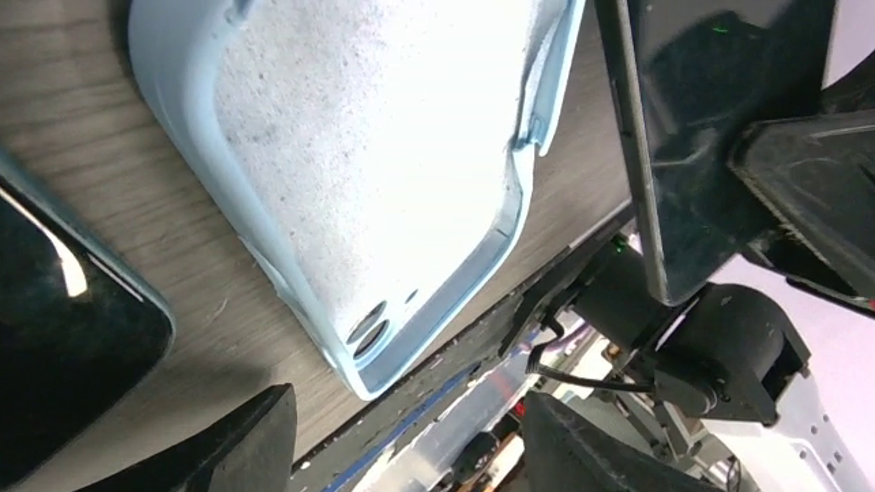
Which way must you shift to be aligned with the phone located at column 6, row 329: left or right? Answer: Left.
